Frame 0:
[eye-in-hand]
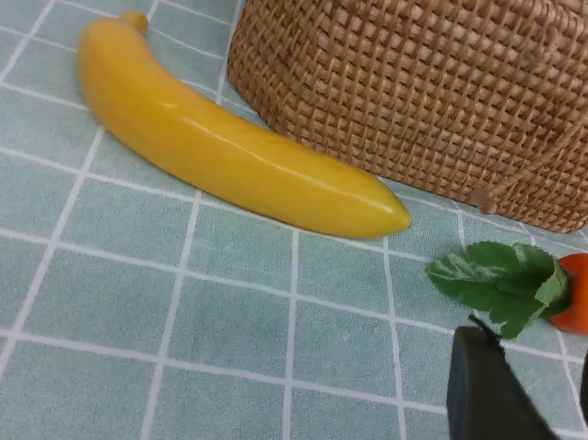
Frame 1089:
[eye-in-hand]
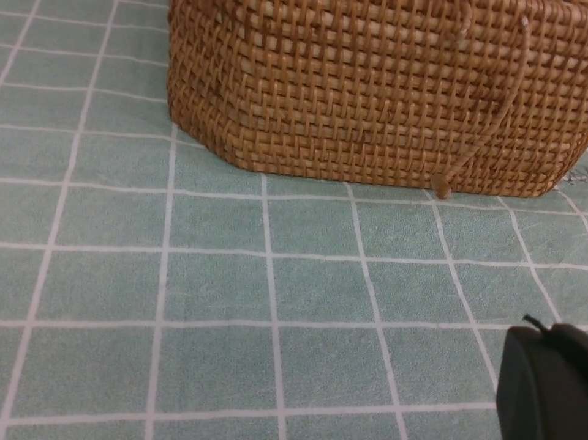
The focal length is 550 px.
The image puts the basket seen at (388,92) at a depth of 27.6 cm.
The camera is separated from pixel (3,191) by 28.2 cm.
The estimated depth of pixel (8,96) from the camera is 33.4 cm.
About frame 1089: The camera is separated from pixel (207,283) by 26.5 cm.
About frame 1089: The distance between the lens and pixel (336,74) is 26.8 cm.
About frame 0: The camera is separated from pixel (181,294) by 23.4 cm.
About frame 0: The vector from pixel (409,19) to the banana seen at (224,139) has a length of 9.7 cm.
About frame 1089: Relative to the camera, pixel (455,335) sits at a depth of 27.1 cm.
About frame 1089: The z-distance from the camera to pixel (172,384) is 22.4 cm.
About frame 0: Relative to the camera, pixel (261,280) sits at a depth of 25.5 cm.
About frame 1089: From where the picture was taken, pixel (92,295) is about 24.8 cm away.
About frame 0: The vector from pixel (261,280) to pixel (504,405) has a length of 17.7 cm.
